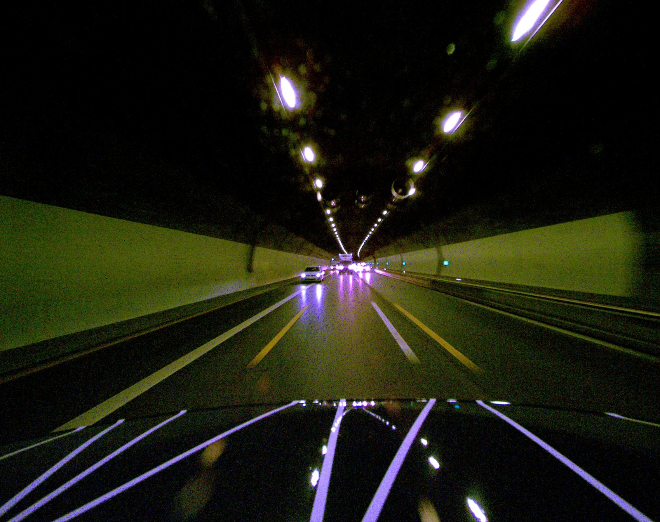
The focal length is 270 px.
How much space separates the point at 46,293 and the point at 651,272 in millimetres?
17085

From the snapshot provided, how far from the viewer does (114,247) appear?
26.5ft

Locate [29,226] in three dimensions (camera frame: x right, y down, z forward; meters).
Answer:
(-6.28, -0.72, 5.96)

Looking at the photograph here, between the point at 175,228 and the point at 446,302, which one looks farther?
the point at 175,228

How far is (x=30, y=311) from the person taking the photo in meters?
5.99

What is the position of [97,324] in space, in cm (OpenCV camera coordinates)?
(-608, 168, 730)

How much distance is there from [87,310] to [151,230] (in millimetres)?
3174

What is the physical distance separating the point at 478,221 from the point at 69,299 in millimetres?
20742

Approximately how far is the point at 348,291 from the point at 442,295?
5.11 m

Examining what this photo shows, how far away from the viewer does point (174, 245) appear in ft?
35.1

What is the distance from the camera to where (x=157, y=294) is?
9.70 meters

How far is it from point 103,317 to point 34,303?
5.20 ft

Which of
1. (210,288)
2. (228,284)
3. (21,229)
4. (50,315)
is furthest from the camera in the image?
(228,284)

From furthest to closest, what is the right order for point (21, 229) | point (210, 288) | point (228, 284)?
1. point (228, 284)
2. point (210, 288)
3. point (21, 229)

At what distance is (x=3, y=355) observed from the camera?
17.5ft

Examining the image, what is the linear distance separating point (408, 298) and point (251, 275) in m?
12.2

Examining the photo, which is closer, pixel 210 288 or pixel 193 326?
pixel 193 326

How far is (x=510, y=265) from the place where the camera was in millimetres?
15705

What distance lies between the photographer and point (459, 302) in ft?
29.2

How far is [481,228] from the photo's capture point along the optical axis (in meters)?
18.5

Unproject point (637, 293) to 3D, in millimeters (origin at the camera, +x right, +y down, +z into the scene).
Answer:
(10042, 1052, 8094)

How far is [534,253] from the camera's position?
13611 millimetres

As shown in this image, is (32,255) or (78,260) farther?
(78,260)
